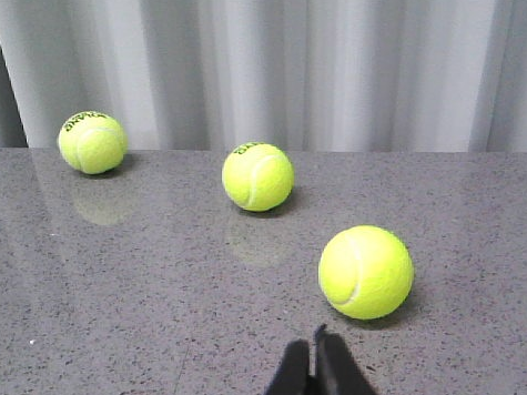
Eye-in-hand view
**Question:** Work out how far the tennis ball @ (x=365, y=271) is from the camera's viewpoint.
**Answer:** about 0.363 m

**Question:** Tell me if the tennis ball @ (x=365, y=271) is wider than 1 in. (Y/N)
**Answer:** Y

